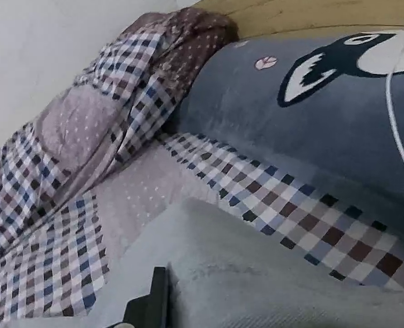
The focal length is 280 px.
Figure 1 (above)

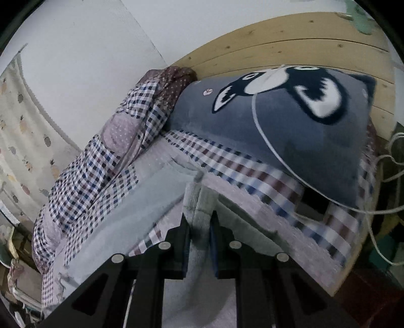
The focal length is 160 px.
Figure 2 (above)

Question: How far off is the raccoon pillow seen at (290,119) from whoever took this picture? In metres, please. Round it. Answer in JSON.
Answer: {"value_m": 0.25}

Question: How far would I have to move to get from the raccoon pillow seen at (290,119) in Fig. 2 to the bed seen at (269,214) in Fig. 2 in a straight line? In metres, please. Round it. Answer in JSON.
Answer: {"value_m": 0.20}

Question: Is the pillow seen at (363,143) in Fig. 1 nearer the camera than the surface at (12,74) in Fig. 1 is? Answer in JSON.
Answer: {"value": true}

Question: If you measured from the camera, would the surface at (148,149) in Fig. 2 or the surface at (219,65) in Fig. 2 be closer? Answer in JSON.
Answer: {"value": "surface at (219,65) in Fig. 2"}

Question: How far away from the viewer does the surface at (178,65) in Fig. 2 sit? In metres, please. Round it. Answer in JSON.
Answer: {"value_m": 0.95}

